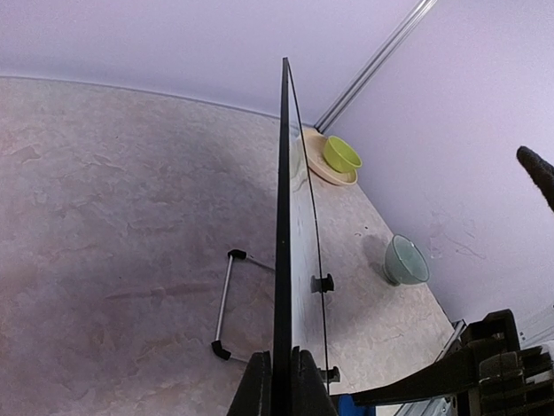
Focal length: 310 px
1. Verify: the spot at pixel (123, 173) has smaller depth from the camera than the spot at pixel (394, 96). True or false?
true
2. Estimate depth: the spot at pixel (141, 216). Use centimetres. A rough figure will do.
38 centimetres
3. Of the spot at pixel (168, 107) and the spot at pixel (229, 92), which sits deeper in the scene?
the spot at pixel (229, 92)
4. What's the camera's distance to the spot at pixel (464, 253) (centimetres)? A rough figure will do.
71 centimetres
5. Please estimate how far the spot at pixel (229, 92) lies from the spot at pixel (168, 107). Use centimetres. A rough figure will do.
20 centimetres
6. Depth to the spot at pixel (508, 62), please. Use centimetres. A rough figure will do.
59 centimetres
